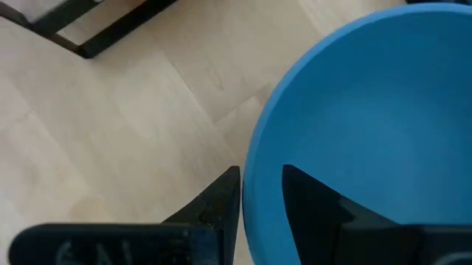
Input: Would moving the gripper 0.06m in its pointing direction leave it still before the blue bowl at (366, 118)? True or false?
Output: false
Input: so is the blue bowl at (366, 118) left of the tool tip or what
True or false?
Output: false
